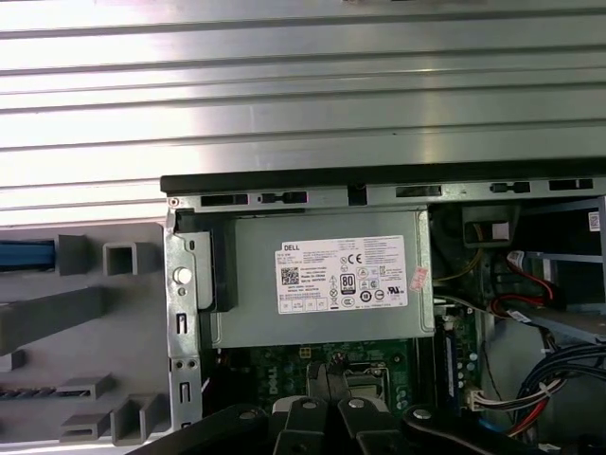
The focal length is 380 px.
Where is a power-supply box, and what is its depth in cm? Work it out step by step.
Position in the image: (323, 284)
Opposite edges: (316, 215), (323, 341)
Size in the image = √((323 - 316)² + (341 - 215)²) = 126 px
Real size ≈ 7.4 cm
Distance = focal length × real size / size in the image = 380 × 7.4 / 126 = 22.3 cm
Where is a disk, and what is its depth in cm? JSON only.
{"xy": [24, 254], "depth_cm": 29.6}
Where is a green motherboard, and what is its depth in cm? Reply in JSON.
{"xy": [275, 357], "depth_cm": 35.8}
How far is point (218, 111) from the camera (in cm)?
38.2
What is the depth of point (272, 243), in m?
0.221
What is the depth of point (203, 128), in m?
0.381
